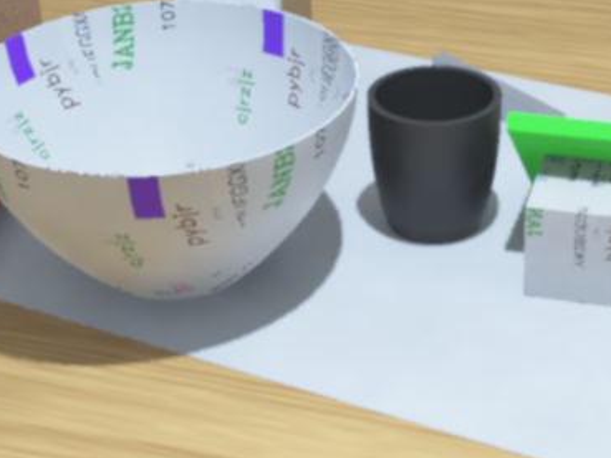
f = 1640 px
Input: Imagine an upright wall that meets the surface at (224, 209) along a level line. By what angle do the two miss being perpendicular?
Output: 75°
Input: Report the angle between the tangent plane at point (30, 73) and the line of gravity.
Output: 14°
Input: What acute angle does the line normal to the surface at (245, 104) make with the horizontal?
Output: 28°
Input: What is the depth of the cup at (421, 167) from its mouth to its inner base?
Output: 0.07 m
